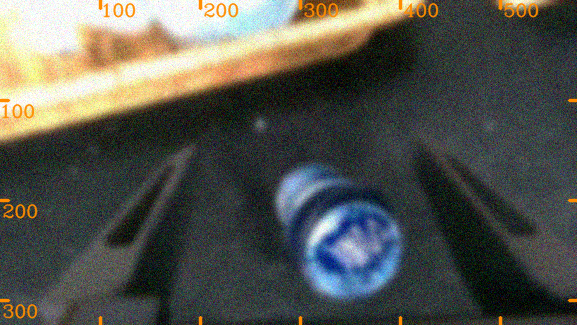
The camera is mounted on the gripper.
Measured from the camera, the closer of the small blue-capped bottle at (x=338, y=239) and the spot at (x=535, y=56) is the small blue-capped bottle at (x=338, y=239).
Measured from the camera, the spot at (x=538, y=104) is 204 mm away.
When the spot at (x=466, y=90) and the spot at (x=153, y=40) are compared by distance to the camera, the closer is the spot at (x=153, y=40).
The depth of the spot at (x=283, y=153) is 189 mm.
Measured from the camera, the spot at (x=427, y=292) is 211 mm away.
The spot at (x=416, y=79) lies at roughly 192 mm from the camera.
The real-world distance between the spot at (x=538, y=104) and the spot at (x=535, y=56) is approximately 33 mm.
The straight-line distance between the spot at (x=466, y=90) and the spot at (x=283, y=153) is 132 mm.
